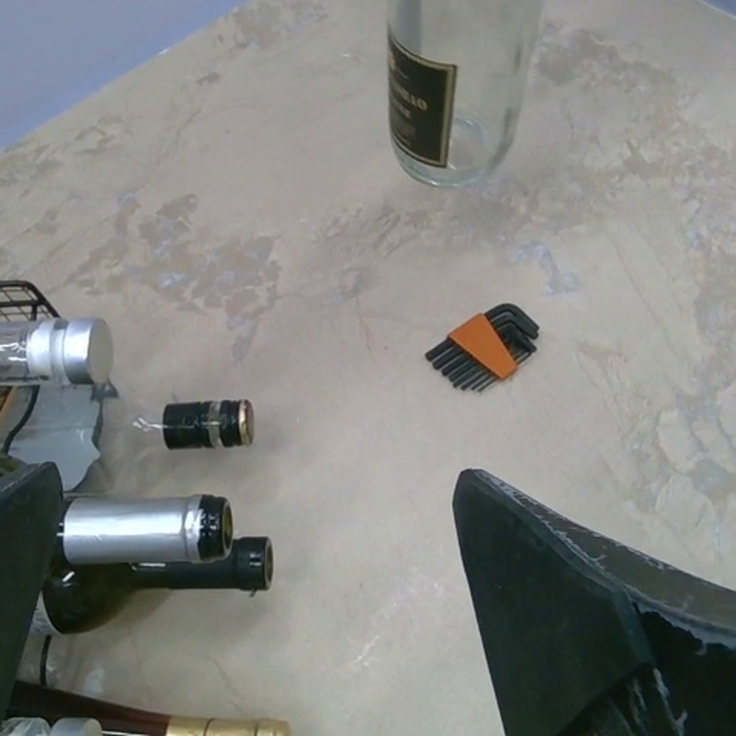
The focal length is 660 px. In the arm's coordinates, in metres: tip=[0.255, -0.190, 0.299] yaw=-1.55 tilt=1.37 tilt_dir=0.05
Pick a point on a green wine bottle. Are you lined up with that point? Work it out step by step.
Green wine bottle: at (88, 591)
Where the gripper would land if lowered vertically: (328, 651)
Gap right in the picture ≈ -0.127 m
Gap up in the picture ≈ 0.023 m
Picture right, in the arm's axes = (cos(yaw), sin(yaw)) = (cos(-1.55), sin(-1.55)) = (0.021, -1.000)
Picture up, in the arm's axes = (-sin(yaw), cos(yaw)) = (1.000, 0.021)
Move = gap right · picture right + gap up · picture up = -0.127 · (0.021, -1.000) + 0.023 · (1.000, 0.021) = (0.020, 0.127) m
New position = tip + move = (0.255, -0.190) + (0.020, 0.127) = (0.275, -0.063) m
Distance to move = √(0.020² + 0.127²) = 0.129 m
Lined up (within 0.02 m)? 0.129 ≥ 0.02, so no
